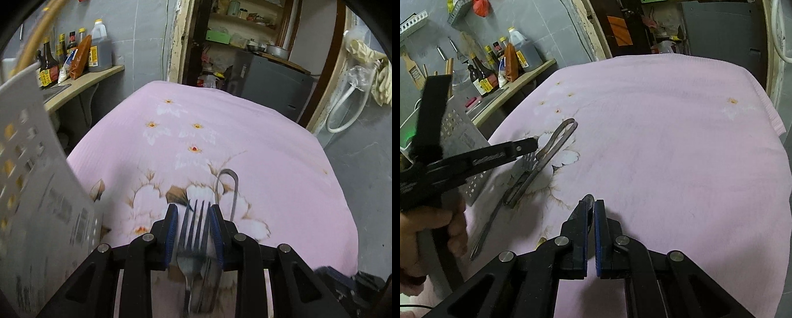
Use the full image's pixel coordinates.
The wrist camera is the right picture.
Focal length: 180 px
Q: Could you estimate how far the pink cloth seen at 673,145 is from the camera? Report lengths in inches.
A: 6.4
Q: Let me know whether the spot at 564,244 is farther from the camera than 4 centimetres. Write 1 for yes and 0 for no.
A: 1
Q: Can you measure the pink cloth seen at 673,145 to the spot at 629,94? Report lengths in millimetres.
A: 121
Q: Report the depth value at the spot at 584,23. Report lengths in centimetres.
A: 54.5
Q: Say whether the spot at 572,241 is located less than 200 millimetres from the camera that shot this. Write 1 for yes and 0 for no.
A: 1
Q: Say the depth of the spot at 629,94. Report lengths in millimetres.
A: 248
